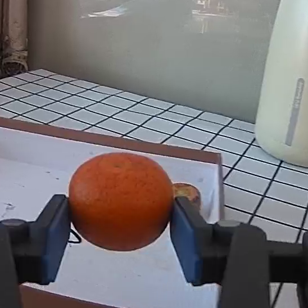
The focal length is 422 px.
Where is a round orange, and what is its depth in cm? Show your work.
Pixel: (121, 201)
Edge pixels: (68, 202), (172, 202)
Span in the image = 172 - 68 = 104 px
Physical span ≈ 3.4 cm
Depth = focal length × physical span / span in the image = 422 × 3.4 / 104 = 13.8 cm
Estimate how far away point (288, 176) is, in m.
0.441
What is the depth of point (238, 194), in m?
0.401
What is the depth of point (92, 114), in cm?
58.2
